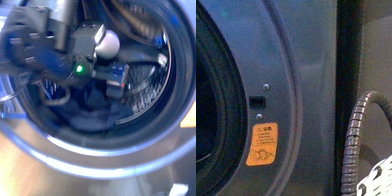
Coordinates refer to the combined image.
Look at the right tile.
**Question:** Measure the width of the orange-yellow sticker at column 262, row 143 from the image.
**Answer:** 3.2 centimetres

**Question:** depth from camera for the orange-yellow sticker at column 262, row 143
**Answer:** 35.5 centimetres

